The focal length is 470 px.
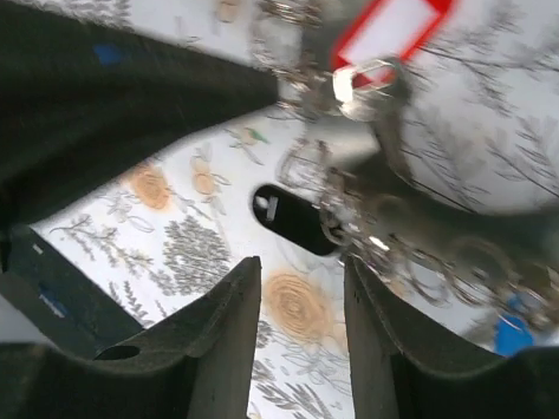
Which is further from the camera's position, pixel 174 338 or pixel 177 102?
pixel 177 102

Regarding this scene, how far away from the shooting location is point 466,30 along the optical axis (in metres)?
0.141

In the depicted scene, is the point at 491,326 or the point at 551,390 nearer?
the point at 551,390

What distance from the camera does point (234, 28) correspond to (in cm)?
19.0

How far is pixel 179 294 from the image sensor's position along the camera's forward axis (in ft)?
0.939

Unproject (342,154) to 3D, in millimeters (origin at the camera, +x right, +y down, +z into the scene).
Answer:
(25, -22, 182)

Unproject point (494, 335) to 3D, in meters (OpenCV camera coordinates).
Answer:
(0.083, 0.049, 0.174)

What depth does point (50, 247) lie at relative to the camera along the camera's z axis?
36.7 centimetres

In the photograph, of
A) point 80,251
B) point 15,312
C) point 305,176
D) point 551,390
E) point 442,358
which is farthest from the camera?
point 15,312

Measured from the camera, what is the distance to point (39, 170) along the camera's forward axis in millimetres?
120

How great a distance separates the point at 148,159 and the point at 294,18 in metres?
0.085

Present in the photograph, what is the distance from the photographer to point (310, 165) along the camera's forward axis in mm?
194

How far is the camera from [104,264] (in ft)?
1.063

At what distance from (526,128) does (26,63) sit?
135 millimetres

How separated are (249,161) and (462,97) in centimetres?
9.8

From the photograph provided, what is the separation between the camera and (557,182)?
0.142 meters

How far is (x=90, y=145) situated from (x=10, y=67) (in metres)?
0.040

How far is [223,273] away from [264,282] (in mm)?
27

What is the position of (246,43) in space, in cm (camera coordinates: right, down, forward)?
(-1.3, -6.8, 18.9)

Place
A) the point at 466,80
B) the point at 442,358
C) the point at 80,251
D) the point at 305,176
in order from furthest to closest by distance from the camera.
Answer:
1. the point at 80,251
2. the point at 305,176
3. the point at 466,80
4. the point at 442,358

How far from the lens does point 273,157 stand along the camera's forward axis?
20.4cm

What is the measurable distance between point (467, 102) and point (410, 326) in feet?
0.300

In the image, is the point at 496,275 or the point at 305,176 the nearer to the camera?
the point at 496,275
